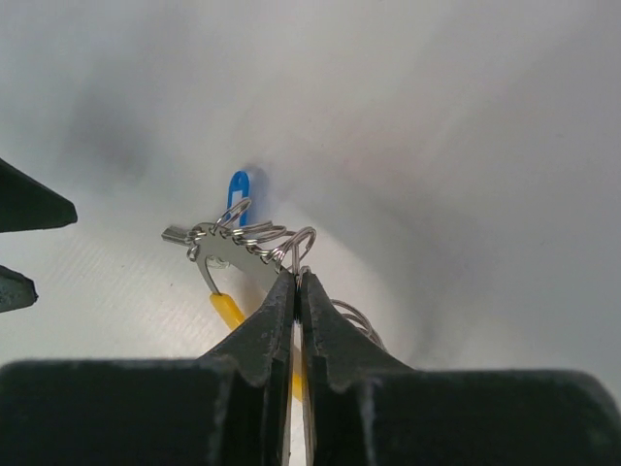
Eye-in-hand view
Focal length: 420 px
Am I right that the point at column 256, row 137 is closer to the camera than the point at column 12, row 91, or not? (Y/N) Y
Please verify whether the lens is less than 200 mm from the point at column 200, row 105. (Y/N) N
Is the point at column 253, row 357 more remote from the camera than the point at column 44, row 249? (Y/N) N
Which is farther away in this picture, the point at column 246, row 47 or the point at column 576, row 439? The point at column 246, row 47
